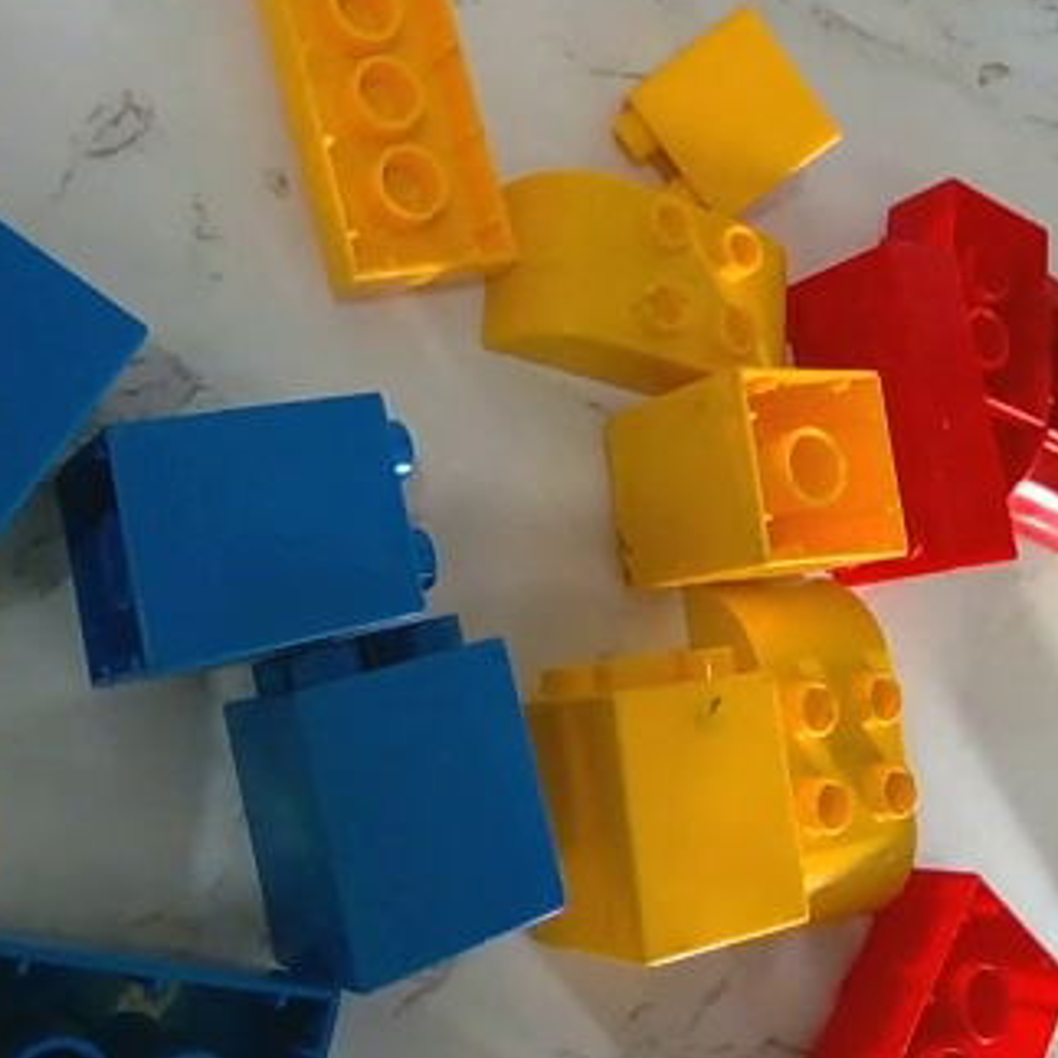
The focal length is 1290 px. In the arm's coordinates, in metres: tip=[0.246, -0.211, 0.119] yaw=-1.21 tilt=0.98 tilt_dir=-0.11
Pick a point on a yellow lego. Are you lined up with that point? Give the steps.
Yellow lego: pixel (381, 106)
Going straight down, the gripper lands at: (168, 776)
Offset right in the picture ≈ 0.021 m
Offset up in the picture ≈ 0.109 m
Picture right, in the arm's axes = (cos(yaw), sin(yaw)) = (cos(-1.21), sin(-1.21)) = (0.353, -0.936)
Picture up, in the arm's axes = (-sin(yaw), cos(yaw)) = (0.936, 0.353)
Move = offset right × picture right + offset up × picture up = 0.021 × (0.353, -0.936) + 0.109 × (0.936, 0.353) = (0.109, 0.019) m
Goal = tip + move = (0.246, -0.211) + (0.109, 0.019) = (0.355, -0.192) m
Length of the move = √(0.109² + 0.019²) = 0.111 m
Lined up (within 0.02 m)? 0.111 ≥ 0.02, so no
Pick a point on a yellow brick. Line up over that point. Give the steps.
Yellow brick: pixel (643, 293)
Going straight down, the gripper lands at: (168, 776)
Offset right in the picture ≈ 0.067 m
Offset up in the picture ≈ 0.082 m
Picture right, in the arm's axes = (cos(yaw), sin(yaw)) = (cos(-1.21), sin(-1.21)) = (0.353, -0.936)
Picture up, in the arm's axes = (-sin(yaw), cos(yaw)) = (0.936, 0.353)
Move = offset right × picture right + offset up × picture up = 0.067 × (0.353, -0.936) + 0.082 × (0.936, 0.353) = (0.100, -0.034) m
Goal = tip + move = (0.246, -0.211) + (0.100, -0.034) = (0.346, -0.245) m
Length of the move = √(0.100² + (-0.034)²) = 0.106 m
Lined up already (within 0.02 m)? 0.106 ≥ 0.02, so no
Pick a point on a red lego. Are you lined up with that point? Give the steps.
Red lego: pixel (928, 1056)
Going straight down, the gripper lands at: (168, 776)
Offset right in the picture ≈ 0.127 m
Offset up in the picture ≈ -0.044 m
Picture right, in the arm's axes = (cos(yaw), sin(yaw)) = (cos(-1.21), sin(-1.21)) = (0.353, -0.936)
Picture up, in the arm's axes = (-sin(yaw), cos(yaw)) = (0.936, 0.353)
Move = offset right × picture right + offset up × picture up = 0.127 × (0.353, -0.936) + (-0.044) × (0.936, 0.353) = (0.004, -0.134) m
Goal = tip + move = (0.246, -0.211) + (0.004, -0.134) = (0.250, -0.345) m
Length of the move = √(0.004² + (-0.134)²) = 0.134 m
Lined up (within 0.02 m)? 0.134 ≥ 0.02, so no
